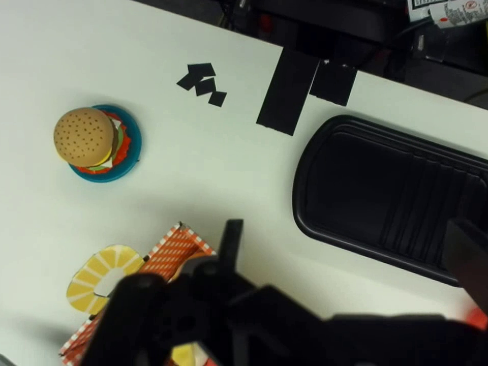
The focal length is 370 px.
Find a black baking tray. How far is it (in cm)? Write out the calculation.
Location: (360, 188)
Endpoints: (382, 262), (424, 139)
Span in pixels = √((424 - 382)² + (262 - 139)²) = 130 px
Actual span ≈ 15.4 cm
Depth = focal length × actual span / span in pixels = 370 × 15.4 / 130 = 43.8 cm
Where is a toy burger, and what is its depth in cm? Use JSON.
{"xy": [83, 135], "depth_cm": 41.9}
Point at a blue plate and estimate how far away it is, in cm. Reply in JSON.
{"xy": [132, 152], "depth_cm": 47.3}
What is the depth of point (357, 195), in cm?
46.7
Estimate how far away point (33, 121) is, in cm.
49.1
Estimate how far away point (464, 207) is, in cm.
46.1
